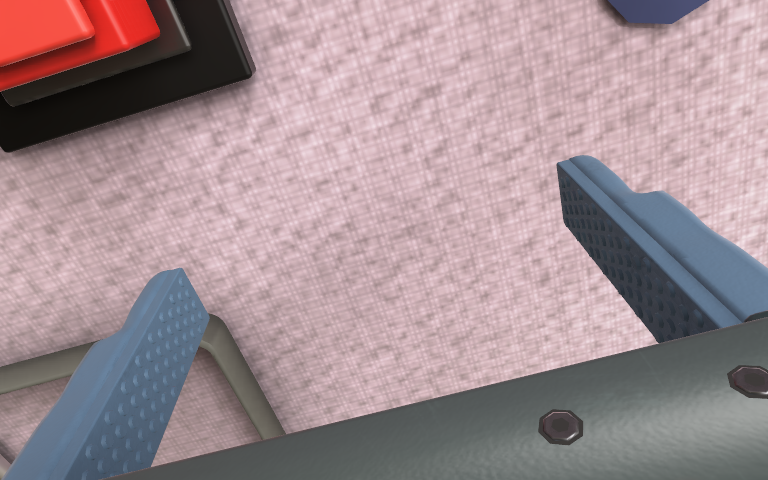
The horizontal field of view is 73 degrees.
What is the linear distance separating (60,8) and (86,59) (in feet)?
0.05

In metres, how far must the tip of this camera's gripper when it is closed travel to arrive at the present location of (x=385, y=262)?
0.09

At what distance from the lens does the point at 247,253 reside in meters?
0.23

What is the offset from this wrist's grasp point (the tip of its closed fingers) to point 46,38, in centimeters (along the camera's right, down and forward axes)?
(-8.7, -5.6, -1.3)

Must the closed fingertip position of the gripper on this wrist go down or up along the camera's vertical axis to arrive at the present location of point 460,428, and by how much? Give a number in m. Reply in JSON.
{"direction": "down", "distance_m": 0.021}

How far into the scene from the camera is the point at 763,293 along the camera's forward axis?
81mm

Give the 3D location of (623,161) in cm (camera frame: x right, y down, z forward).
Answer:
(10.2, -3.3, 22.0)

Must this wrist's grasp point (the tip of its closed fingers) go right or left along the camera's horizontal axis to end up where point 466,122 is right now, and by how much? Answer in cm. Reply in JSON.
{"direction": "right", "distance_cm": 3.7}

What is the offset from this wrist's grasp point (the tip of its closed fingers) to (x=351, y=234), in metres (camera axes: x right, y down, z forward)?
(-0.011, -0.004, 0.077)

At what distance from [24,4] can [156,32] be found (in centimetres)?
3.9

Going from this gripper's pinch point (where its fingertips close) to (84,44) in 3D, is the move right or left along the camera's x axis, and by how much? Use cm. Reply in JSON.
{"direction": "left", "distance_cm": 8.1}

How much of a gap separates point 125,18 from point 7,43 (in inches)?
1.21

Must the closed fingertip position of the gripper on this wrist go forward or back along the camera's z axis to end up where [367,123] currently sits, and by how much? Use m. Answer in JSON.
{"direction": "forward", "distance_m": 0.053}

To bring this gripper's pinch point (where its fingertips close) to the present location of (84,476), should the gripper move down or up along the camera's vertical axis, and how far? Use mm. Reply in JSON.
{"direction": "down", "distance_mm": 42}

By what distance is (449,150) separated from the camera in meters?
0.21

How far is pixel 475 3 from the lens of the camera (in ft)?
0.61

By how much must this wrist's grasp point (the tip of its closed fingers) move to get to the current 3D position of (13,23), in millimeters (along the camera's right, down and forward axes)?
(-95, -59, -15)

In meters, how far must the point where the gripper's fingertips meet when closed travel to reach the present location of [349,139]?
0.07

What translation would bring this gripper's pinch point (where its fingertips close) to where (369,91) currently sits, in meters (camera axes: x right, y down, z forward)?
(-0.002, -0.059, 0.047)

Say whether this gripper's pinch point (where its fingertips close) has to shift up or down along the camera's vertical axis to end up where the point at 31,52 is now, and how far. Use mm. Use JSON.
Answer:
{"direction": "up", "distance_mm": 52}
